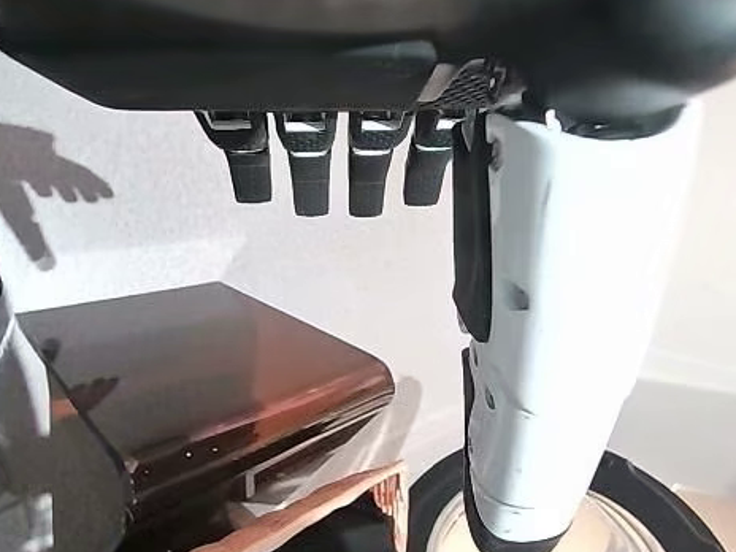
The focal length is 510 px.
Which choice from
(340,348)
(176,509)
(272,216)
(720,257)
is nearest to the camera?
(176,509)

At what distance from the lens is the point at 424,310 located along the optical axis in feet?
3.626

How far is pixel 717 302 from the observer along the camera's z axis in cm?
159.7

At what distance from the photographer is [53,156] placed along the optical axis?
0.578 metres

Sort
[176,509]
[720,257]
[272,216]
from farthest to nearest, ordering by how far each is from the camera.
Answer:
[720,257]
[272,216]
[176,509]

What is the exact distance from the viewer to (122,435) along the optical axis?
365 millimetres

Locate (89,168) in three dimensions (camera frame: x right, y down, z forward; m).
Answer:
(-0.349, -0.134, 0.609)

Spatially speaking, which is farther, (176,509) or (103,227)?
(103,227)

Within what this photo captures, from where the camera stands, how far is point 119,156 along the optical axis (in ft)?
2.076

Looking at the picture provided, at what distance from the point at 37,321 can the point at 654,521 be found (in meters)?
0.726

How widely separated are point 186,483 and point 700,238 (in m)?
1.663

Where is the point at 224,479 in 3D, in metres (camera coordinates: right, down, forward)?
(-0.111, 0.156, 0.392)

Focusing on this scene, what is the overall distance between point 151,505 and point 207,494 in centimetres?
4.8

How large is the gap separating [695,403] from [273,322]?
1.564 metres

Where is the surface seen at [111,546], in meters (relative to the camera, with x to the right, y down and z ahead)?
(-0.192, 0.202, 0.380)

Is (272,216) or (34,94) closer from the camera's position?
(34,94)

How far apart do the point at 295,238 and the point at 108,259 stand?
11.90 inches

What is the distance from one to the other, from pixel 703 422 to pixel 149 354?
5.264 ft

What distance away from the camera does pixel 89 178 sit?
61.0 cm

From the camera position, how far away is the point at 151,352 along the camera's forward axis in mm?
501

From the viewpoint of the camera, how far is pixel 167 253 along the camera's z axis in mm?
695

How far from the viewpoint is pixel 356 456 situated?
3.229 ft
